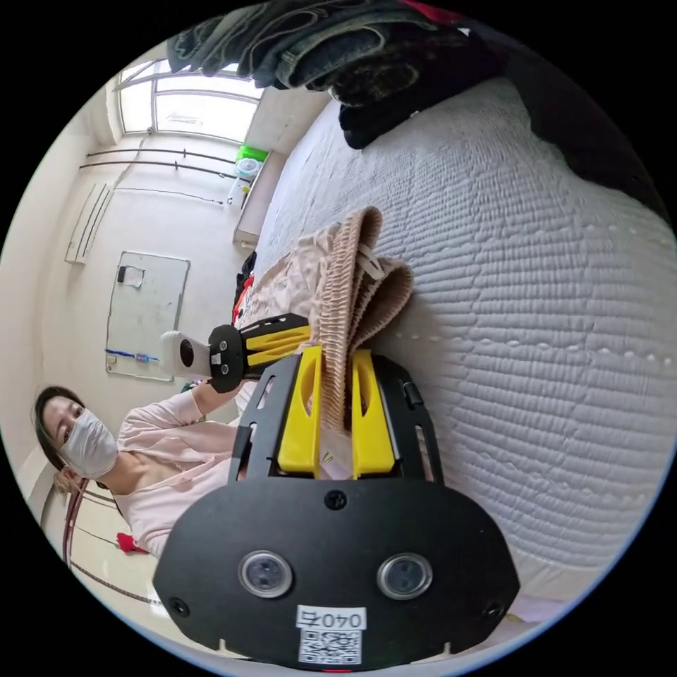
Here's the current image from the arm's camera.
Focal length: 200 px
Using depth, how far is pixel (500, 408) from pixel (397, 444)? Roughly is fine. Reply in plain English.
From pixel (500, 408) to pixel (397, 444) it is 8cm.
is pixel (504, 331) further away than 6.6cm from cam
Yep.
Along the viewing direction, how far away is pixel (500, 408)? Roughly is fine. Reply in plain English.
Seen from the camera, pixel (500, 408) lies at a depth of 9cm.
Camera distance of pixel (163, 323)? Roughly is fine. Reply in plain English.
From where the picture was taken, pixel (163, 323) is about 157cm away.
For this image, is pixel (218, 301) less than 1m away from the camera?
Nope.
